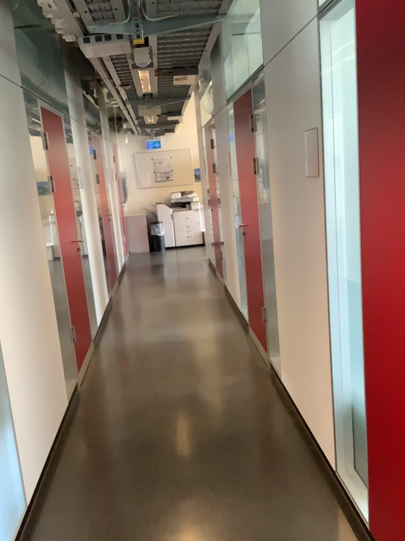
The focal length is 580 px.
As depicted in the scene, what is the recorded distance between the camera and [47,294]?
12.4 feet

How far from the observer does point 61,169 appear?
4.96 metres

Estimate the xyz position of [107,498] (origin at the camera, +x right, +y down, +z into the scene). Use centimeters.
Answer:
(-47, 114, 286)

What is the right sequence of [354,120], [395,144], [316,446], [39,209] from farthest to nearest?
1. [39,209]
2. [316,446]
3. [354,120]
4. [395,144]

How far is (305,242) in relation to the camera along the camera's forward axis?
10.1 ft

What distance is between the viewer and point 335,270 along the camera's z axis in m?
2.58

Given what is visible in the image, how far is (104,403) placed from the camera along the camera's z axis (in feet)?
13.5

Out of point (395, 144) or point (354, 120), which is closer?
point (395, 144)

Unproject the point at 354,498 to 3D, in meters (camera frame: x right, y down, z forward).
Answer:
(0.65, 0.97, 2.46)

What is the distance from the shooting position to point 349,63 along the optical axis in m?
2.35

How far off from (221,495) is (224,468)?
0.86 ft

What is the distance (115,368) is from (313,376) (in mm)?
2222

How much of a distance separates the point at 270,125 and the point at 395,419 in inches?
75.1

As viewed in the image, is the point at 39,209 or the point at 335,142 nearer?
the point at 335,142

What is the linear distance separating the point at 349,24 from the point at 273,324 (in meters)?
2.20

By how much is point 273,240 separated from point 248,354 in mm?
1555

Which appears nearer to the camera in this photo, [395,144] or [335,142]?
[395,144]

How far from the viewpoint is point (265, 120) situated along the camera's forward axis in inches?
133

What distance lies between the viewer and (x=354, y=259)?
2313mm

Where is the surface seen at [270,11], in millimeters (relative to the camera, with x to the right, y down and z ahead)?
(336, -1276, 2925)

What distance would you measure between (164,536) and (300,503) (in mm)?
654

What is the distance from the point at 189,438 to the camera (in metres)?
3.45

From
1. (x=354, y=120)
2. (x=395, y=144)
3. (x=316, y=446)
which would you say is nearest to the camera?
(x=395, y=144)
